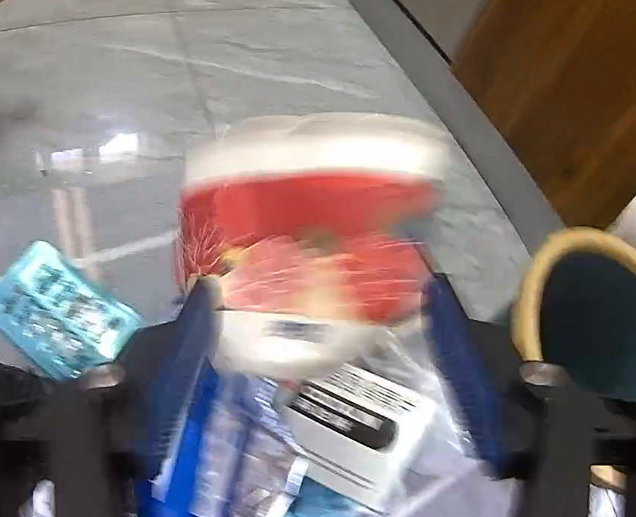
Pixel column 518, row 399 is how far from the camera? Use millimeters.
Somewhere near 77 mm.
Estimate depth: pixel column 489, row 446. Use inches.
Maybe 2.9 in.
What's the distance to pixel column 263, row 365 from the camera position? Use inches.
The depth is 4.9 in.
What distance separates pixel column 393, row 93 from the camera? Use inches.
I'd say 33.5 in.
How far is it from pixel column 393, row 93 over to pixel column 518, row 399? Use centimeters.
The distance is about 85.6 cm.
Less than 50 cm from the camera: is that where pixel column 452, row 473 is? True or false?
True
